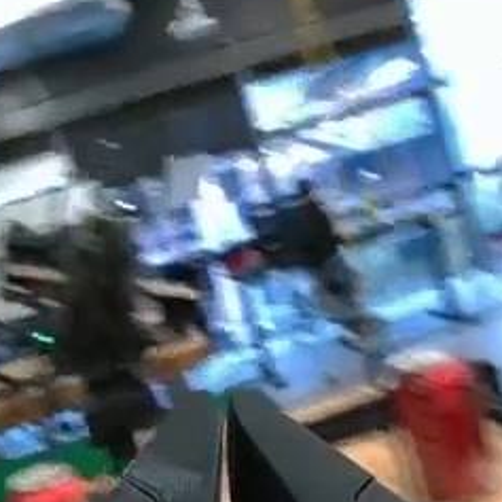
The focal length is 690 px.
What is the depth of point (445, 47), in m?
3.709
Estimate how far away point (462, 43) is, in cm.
370.5
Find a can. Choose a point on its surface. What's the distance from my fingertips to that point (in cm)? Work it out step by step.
Where the fingertips would meet: pixel (237, 431), depth ≈ 10.9 cm
Can: pixel (439, 399), depth ≈ 54.4 cm
Forward = object depth - fingertip depth = 54.4 - 10.9 = 43.5 cm
Right of the fingertips ≈ 20.3 cm
Down from the fingertips ≈ 4.9 cm
Total distance = sqrt(forward^2 + right^2 + down^2) = sqrt(43.5^2 + 20.3^2 + 4.9^2) = 48.3 cm
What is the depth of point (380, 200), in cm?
379.4
